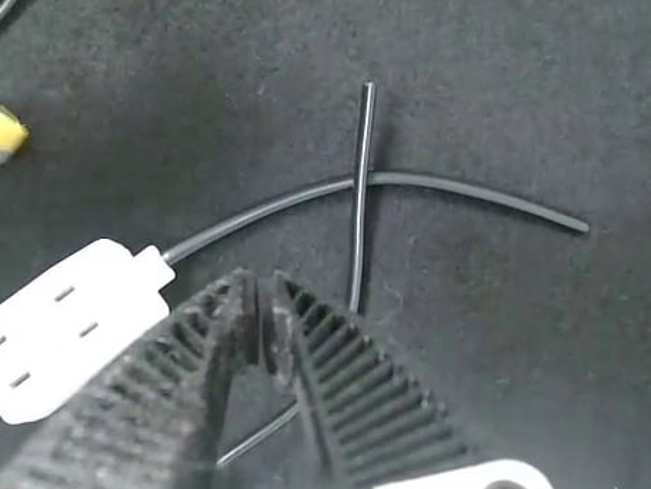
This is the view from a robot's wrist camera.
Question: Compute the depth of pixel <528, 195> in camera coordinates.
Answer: Around 19.0 centimeters.

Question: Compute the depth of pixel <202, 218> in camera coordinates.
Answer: Around 19.2 centimeters.

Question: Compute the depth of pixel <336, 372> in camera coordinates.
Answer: Around 10.3 centimeters.

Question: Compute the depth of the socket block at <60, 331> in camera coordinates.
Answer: Around 17.1 centimeters.

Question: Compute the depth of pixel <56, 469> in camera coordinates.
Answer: Around 8.3 centimeters.

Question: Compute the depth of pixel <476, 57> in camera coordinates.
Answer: Around 19.4 centimeters.

